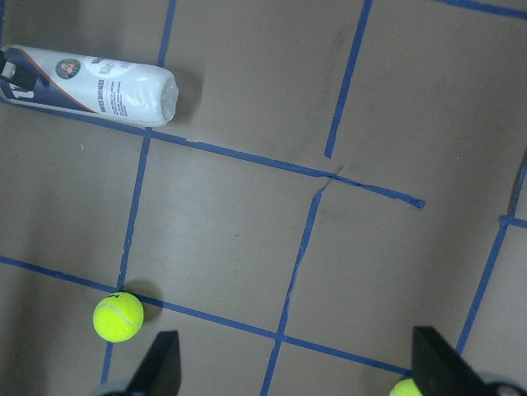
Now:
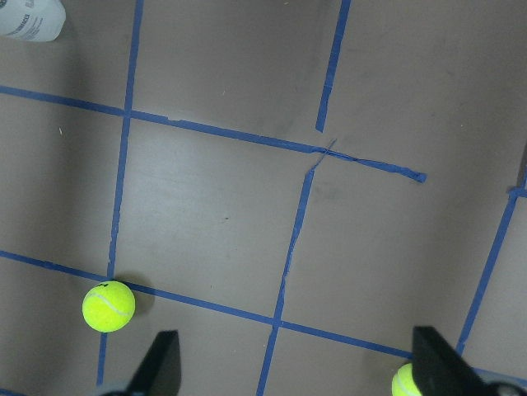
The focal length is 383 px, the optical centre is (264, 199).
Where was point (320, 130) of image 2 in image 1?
[329, 157]
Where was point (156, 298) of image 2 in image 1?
[163, 310]
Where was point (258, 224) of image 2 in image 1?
[266, 242]
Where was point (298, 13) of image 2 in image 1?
[312, 50]
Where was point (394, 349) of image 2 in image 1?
[391, 366]
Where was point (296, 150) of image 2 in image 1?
[305, 174]
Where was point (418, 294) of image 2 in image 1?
[415, 313]
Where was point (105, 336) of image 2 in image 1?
[111, 346]
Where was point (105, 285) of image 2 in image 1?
[117, 295]
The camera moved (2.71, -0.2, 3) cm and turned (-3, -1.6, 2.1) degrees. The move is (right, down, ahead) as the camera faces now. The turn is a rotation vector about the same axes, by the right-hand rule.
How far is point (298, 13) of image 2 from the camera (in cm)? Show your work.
Match in image 1: (312, 50)
Lens distortion: small
Corrected for the turn = (312, 50) rotated by (3, 1.6, -2.1) degrees = (318, 24)
Shift in x = 318 - 298 = 20 px
Pixels from centre = 318 - 264 = 54 px
Depth = (focal length * move right - pixels from centre * move ahead) / shift = (383 * 2.71 - 54 * 3) / 20 = (1037.93 - 162) / 20 = 875.93 / 20 = 43.8 cm
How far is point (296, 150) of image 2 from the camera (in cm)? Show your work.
Match in image 1: (305, 174)
Lens distortion: small
Corrected for the turn = (305, 174) rotated by (3, 1.6, -2.1) degrees = (315, 152)
Shift in x = 315 - 296 = 19 px
Pixels from centre = 315 - 264 = 51 px
Depth = (focal length * move right - pixels from centre * move ahead) / shift = (383 * 2.71 - 51 * 3) / 19 = (1037.93 - 153) / 19 = 884.93 / 19 = 46.6 cm
